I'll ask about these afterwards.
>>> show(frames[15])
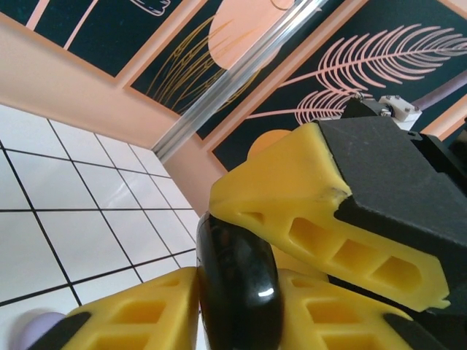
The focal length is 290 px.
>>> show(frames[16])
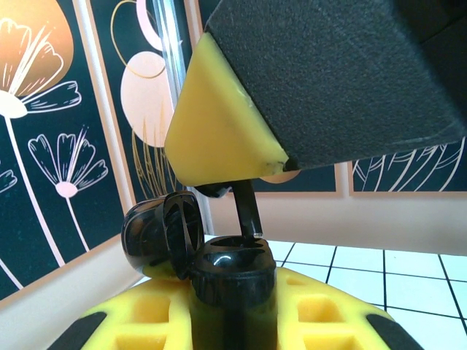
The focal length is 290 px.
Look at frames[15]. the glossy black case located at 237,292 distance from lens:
7 centimetres
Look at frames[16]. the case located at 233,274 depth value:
6 centimetres
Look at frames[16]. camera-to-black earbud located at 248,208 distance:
8 centimetres
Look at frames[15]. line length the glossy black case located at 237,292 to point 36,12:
49 centimetres
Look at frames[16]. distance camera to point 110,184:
64 centimetres
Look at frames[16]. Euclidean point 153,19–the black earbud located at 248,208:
84 centimetres
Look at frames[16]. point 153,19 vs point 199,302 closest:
point 199,302
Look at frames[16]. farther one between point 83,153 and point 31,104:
point 83,153
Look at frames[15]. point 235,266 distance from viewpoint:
7 centimetres
